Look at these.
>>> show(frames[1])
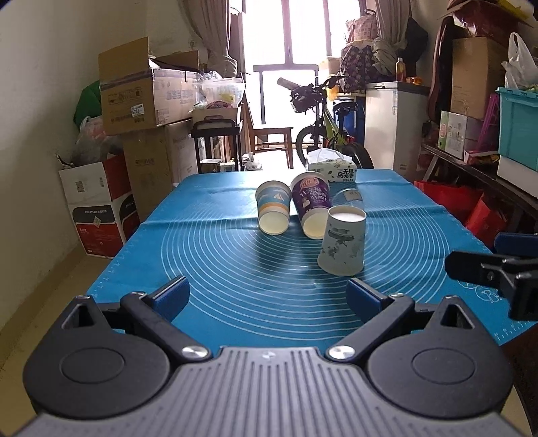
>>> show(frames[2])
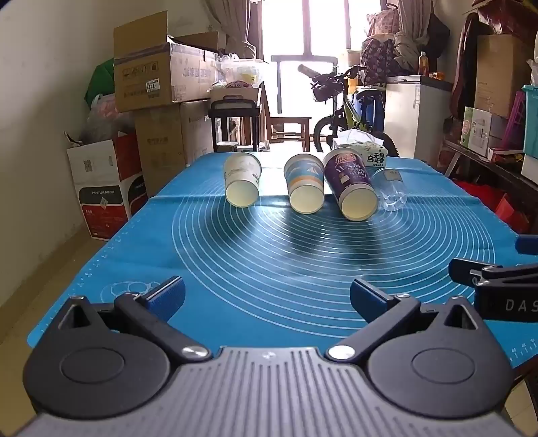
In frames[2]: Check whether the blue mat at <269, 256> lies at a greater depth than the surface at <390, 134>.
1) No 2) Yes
1
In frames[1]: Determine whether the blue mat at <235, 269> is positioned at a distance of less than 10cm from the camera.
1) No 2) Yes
1
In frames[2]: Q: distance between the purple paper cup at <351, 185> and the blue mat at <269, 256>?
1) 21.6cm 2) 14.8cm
2
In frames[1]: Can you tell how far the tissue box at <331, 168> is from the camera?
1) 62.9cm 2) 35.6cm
1
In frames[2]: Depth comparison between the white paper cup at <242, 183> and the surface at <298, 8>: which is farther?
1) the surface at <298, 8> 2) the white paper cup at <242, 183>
1
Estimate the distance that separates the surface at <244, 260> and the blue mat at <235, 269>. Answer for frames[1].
2.3cm
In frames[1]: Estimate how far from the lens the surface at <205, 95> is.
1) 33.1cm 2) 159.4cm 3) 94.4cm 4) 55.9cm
3
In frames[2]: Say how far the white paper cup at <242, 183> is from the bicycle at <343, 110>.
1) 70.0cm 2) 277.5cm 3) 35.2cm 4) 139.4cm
4
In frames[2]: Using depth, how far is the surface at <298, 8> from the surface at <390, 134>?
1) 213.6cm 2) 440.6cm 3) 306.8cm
1
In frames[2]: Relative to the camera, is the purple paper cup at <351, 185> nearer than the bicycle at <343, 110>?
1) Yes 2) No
1
